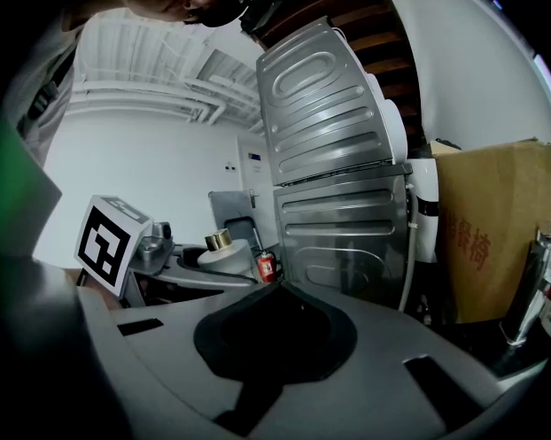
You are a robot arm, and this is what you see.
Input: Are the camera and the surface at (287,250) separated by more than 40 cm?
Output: yes
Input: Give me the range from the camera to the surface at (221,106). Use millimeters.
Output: 1371
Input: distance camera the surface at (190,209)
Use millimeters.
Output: 1488
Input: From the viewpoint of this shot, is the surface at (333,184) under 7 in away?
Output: no
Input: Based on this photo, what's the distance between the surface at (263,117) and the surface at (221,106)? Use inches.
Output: 57.3
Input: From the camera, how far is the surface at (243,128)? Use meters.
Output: 2.141
